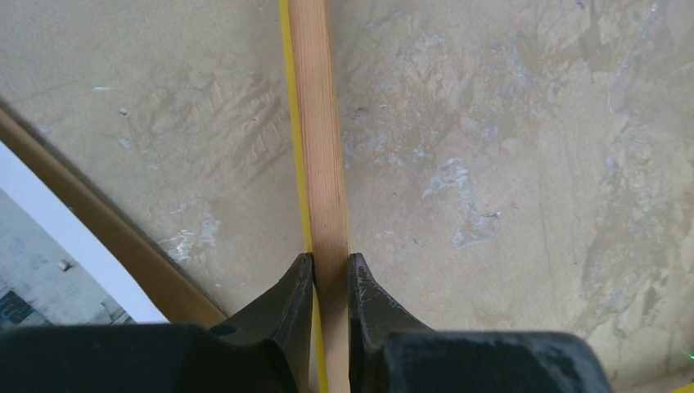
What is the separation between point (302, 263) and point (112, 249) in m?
0.100

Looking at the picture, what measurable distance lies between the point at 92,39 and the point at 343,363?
17.6 cm

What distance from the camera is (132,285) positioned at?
16.5cm

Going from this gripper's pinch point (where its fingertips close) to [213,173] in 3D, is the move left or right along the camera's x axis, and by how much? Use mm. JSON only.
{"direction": "left", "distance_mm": 61}

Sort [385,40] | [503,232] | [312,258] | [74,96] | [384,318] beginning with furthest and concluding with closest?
[503,232] > [385,40] > [74,96] > [312,258] > [384,318]

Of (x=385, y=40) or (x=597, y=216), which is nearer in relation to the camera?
(x=385, y=40)

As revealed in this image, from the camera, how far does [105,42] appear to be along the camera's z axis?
6.09 inches

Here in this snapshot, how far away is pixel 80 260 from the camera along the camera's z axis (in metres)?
0.158

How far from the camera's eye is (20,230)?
151 mm

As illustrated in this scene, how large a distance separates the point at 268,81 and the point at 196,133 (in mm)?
44

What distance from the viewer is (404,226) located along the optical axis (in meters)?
0.204

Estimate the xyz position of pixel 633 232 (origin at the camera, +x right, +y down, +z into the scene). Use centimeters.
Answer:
(20.4, 2.3, 25.3)

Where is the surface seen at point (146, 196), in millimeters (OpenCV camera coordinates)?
(-98, -1, 166)

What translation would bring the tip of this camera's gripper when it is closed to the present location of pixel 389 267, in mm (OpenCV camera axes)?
(29, 14, 56)

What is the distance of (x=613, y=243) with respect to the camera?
0.249m

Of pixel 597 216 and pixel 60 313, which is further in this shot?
pixel 597 216

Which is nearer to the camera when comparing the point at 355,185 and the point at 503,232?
the point at 355,185

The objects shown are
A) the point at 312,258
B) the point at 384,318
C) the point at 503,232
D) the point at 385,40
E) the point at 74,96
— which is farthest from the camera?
the point at 503,232

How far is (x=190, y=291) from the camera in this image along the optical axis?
0.568 ft

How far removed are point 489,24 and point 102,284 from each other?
0.246 meters

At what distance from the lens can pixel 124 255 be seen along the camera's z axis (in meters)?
0.163

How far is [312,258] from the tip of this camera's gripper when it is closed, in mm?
17

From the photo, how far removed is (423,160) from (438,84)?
1.73 inches

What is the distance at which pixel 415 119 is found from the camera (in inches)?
7.80

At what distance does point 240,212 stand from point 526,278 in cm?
18.6

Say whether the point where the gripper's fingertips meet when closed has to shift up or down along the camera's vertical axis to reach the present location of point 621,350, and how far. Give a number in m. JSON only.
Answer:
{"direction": "down", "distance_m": 0.089}

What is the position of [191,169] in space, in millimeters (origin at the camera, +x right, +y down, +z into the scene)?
(-78, -15, 170)
